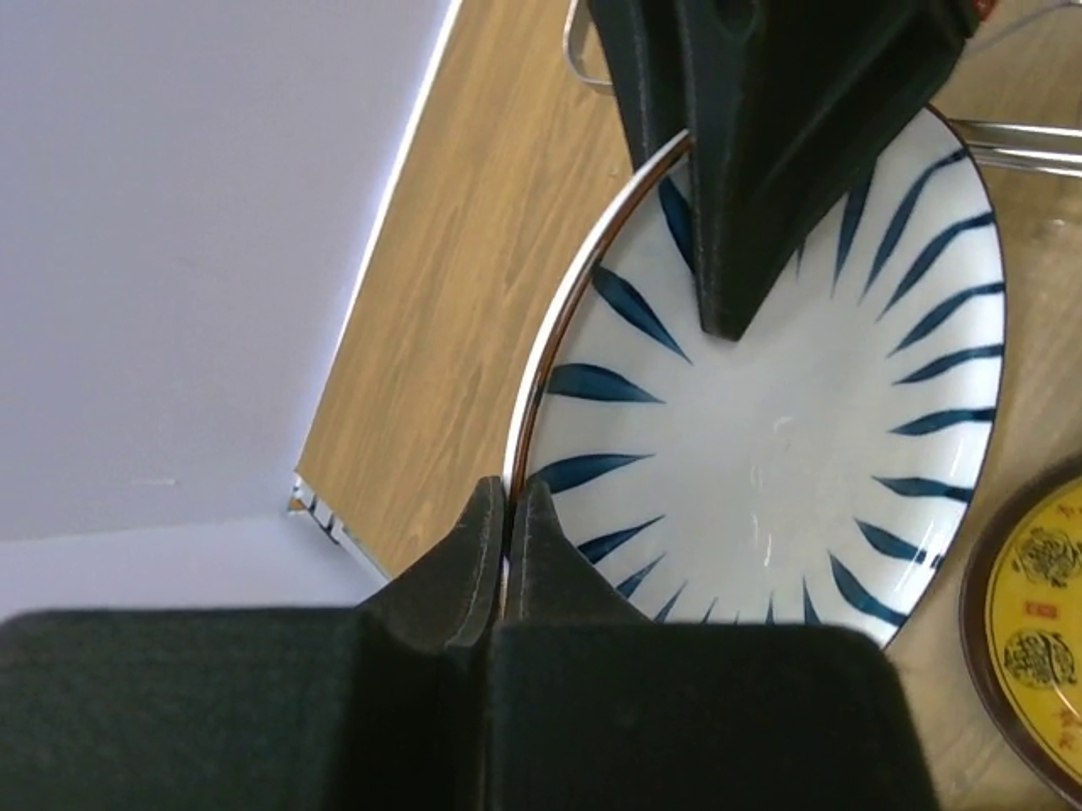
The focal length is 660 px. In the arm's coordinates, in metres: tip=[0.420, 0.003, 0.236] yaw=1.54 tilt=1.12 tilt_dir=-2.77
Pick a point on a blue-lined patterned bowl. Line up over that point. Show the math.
Blue-lined patterned bowl: pixel (783, 473)
Spot straight below the gripper: (579, 494)
Error right in the picture ≈ 0.021 m
Error up in the picture ≈ 0.005 m
Picture right, in the arm's axes = (cos(yaw), sin(yaw)) = (cos(1.54), sin(1.54)) = (0.031, 1.000)
Picture up, in the arm's axes = (-sin(yaw), cos(yaw)) = (-1.000, 0.031)
Move = error right · picture right + error up · picture up = 0.021 · (0.031, 1.000) + 0.005 · (-1.000, 0.031) = (-0.004, 0.021) m
New position = tip + move = (0.420, 0.003) + (-0.004, 0.021) = (0.416, 0.024) m
Length of the move = √((-0.004)² + 0.021²) = 0.021 m
Already lined up (within 0.02 m)? 0.021 ≥ 0.02, so no
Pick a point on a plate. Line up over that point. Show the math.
Plate: pixel (1023, 578)
Spot straight below the gripper: (579, 494)
Error right in the picture ≈ 0.080 m
Error up in the picture ≈ -0.037 m
Picture right, in the arm's axes = (cos(yaw), sin(yaw)) = (cos(1.54), sin(1.54)) = (0.031, 1.000)
Picture up, in the arm's axes = (-sin(yaw), cos(yaw)) = (-1.000, 0.031)
Move = error right · picture right + error up · picture up = 0.080 · (0.031, 1.000) + (-0.037) · (-1.000, 0.031) = (0.039, 0.079) m
New position = tip + move = (0.420, 0.003) + (0.039, 0.079) = (0.459, 0.082) m
Length of the move = √(0.039² + 0.079²) = 0.088 m
Already lined up (within 0.02 m)? 0.088 ≥ 0.02, so no
